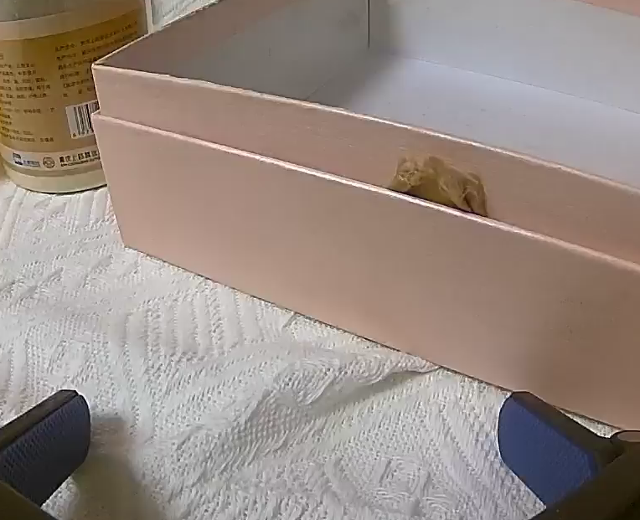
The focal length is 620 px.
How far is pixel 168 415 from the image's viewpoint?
0.156 m

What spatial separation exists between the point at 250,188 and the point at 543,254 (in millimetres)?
76

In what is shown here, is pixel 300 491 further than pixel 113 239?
No

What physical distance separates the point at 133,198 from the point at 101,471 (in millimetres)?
88

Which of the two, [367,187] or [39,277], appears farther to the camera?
[39,277]

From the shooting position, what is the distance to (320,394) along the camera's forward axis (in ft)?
0.536

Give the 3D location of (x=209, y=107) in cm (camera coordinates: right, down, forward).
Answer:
(-2.8, -3.9, 15.8)

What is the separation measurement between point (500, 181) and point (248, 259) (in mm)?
80

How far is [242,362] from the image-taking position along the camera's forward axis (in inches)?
6.72

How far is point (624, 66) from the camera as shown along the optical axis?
0.267 meters

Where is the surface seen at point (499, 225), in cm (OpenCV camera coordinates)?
(3.9, -0.7, 13.4)

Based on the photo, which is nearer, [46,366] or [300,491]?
[300,491]

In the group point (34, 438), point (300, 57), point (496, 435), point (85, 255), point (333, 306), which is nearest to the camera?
point (34, 438)

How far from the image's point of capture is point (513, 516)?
136 millimetres

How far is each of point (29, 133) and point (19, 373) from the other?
10.1 cm

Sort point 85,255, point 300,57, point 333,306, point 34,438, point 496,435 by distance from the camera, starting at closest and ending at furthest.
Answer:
point 34,438 < point 496,435 < point 333,306 < point 85,255 < point 300,57

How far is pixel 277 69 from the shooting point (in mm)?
256

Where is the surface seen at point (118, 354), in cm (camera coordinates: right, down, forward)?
(-5.7, 2.7, 17.2)

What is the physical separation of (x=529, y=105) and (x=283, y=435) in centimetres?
21.0

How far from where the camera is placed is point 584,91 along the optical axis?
28.5 cm

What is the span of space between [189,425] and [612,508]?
11.0 cm

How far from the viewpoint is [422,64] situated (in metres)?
0.320

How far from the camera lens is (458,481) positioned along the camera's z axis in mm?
144
